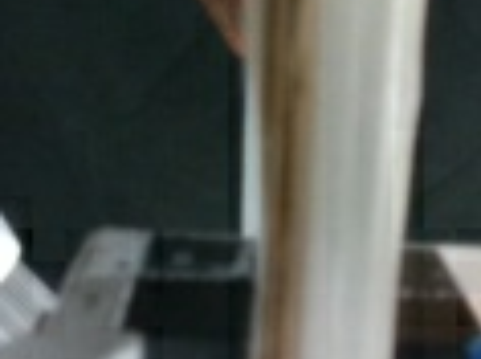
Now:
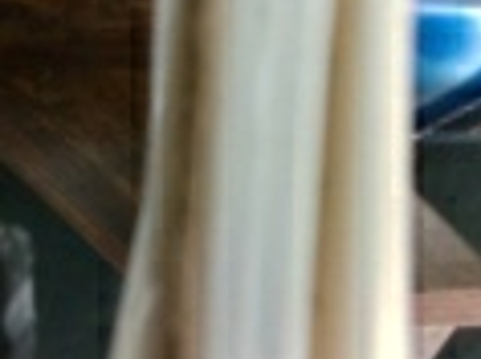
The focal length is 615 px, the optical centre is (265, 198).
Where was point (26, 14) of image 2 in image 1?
out of view
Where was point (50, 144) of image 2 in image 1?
out of view
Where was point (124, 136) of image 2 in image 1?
out of view
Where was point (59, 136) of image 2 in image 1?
out of view
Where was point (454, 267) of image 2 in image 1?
out of view
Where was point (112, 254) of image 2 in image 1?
out of view
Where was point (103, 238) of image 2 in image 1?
out of view
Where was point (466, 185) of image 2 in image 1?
out of view
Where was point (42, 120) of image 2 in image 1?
out of view
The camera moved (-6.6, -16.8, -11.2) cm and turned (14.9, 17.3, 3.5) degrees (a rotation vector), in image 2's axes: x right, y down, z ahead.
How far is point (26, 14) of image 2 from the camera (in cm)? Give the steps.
In image 1: out of view, so can't triangulate
Depth by eye ≈ 27.3 cm
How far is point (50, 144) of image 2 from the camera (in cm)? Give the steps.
In image 1: out of view, so can't triangulate
Depth by eye ≈ 33.3 cm
